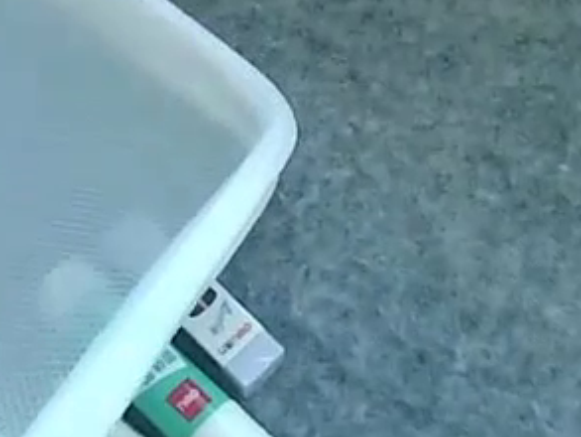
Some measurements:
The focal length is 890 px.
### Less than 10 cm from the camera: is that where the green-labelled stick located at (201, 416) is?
Nope

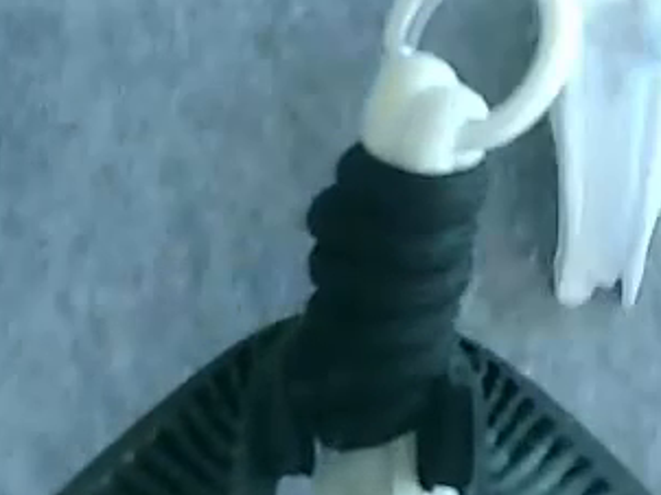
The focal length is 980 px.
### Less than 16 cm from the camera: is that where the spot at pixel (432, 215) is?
Yep

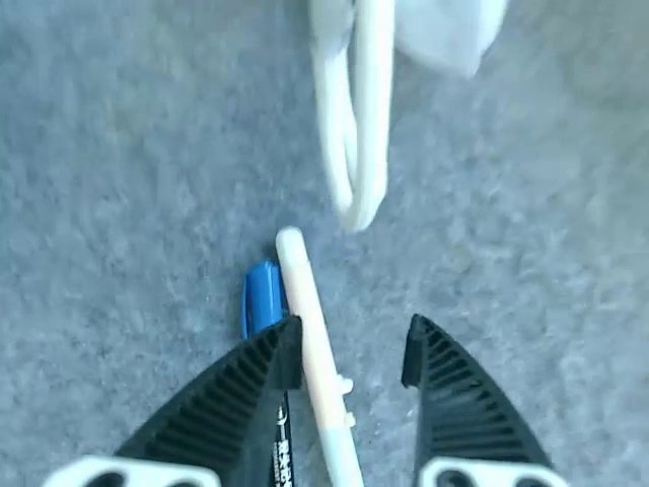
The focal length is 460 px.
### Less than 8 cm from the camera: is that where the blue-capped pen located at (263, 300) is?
Nope

